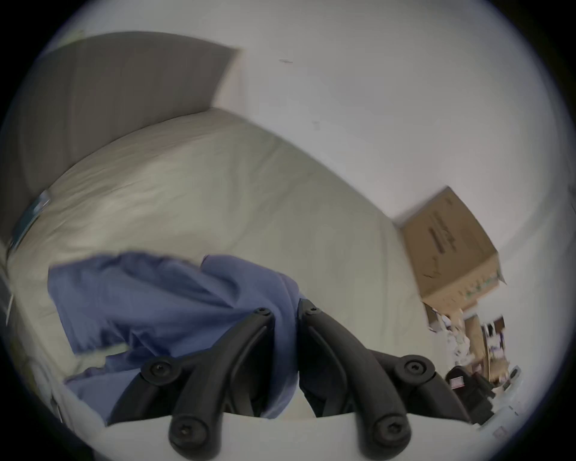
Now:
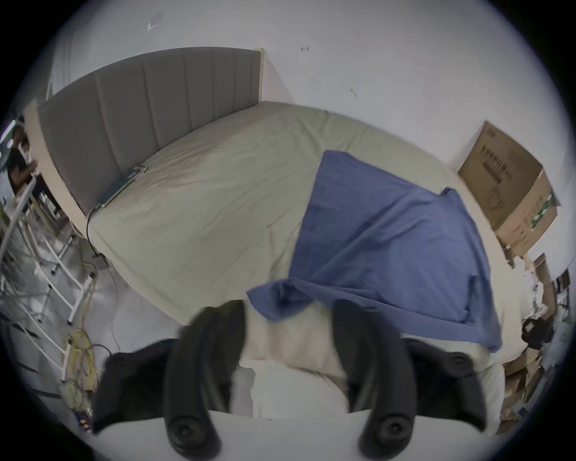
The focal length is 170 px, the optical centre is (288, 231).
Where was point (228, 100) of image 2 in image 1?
[169, 103]
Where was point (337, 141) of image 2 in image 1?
[266, 195]
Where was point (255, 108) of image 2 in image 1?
[200, 116]
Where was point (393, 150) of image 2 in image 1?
[335, 209]
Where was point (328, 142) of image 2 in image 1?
[253, 195]
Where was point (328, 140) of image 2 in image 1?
[255, 191]
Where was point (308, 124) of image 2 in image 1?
[245, 158]
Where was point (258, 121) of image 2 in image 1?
[188, 142]
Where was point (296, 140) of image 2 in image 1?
[212, 189]
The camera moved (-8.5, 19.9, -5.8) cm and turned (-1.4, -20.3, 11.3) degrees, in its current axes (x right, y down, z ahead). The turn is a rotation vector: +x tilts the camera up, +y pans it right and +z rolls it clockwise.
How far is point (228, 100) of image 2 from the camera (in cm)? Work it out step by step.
Same point in image 1: (169, 103)
Lens distortion: too large to triangulate
Estimated depth ≈ 62.1 cm
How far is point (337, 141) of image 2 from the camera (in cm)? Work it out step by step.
Same point in image 1: (266, 195)
Lens distortion: too large to triangulate
Estimated depth ≈ 53.5 cm
